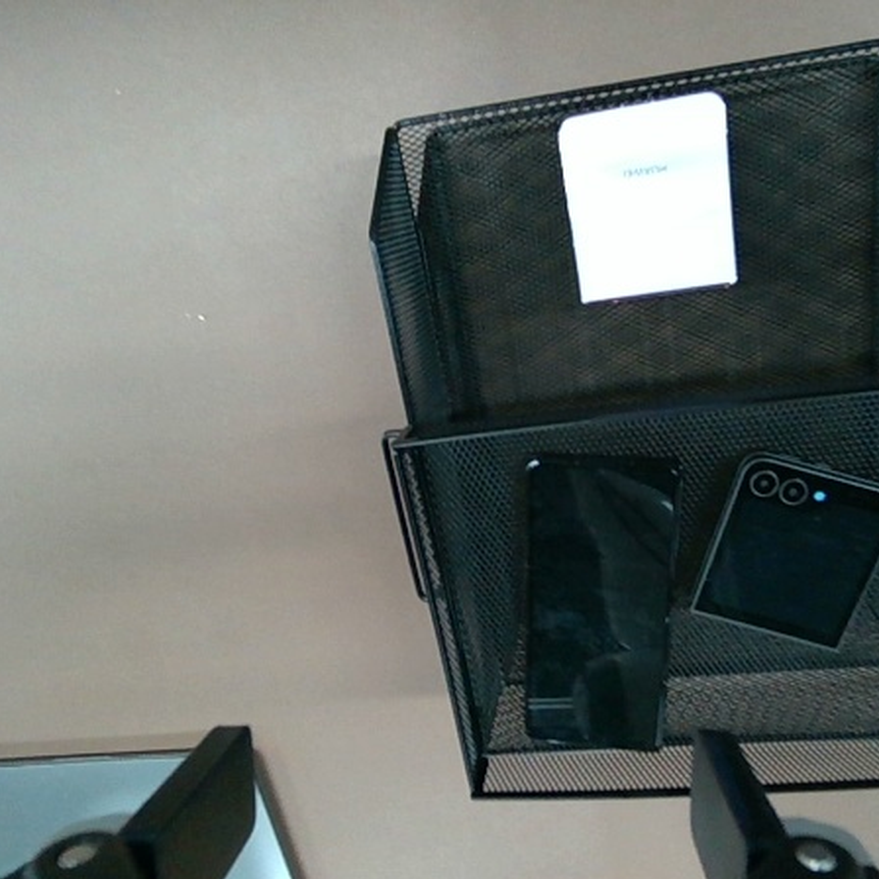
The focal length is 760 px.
1. You're looking through the wrist camera. How would you move to aim straight at the pale lavender-white phone at 648,195? (in inches)
2.6 inches to the right and 6.5 inches up
2. gripper axis vs the long slim black phone at 597,599: inside 1 inch?
No
3. How far are the pincers' tips from the small squarish black phone at 795,554? (in inches)
Approx. 8.5 inches
4. How far is the pale lavender-white phone at 648,195 from me, looking through this camera? (in inches)
Approx. 13.6 inches
5. Give the depth of the long slim black phone at 597,599 relative to the camera. (in inches)
Approx. 14.4 inches
